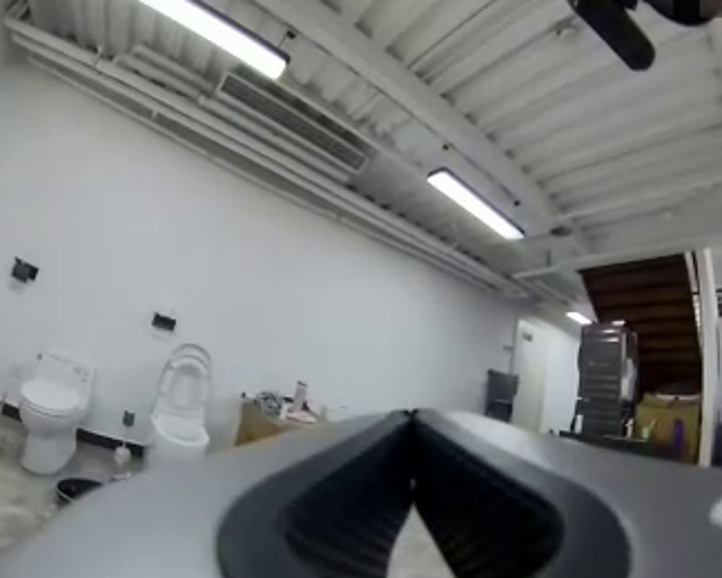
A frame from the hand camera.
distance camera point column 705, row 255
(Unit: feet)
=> 7.4 feet
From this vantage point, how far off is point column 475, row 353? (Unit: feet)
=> 14.3 feet
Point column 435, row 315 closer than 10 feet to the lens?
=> no
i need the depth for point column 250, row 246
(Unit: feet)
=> 9.5 feet
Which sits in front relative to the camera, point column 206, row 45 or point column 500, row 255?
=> point column 206, row 45
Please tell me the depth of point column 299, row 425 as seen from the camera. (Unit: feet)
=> 7.6 feet
